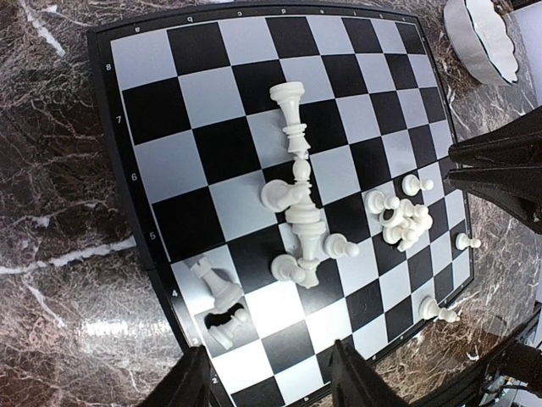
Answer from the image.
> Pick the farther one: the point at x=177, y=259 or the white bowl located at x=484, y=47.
the white bowl located at x=484, y=47
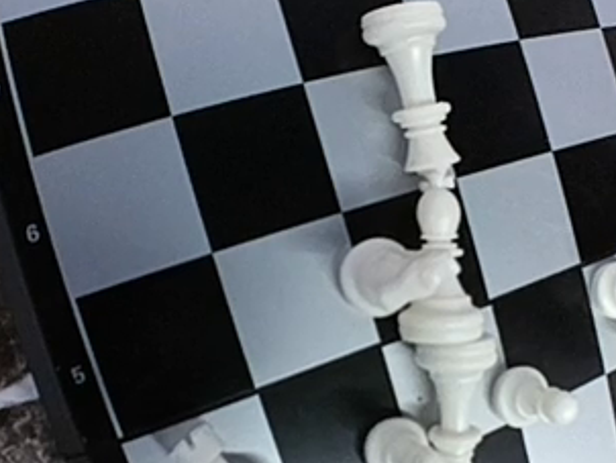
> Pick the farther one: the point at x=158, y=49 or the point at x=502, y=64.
the point at x=502, y=64
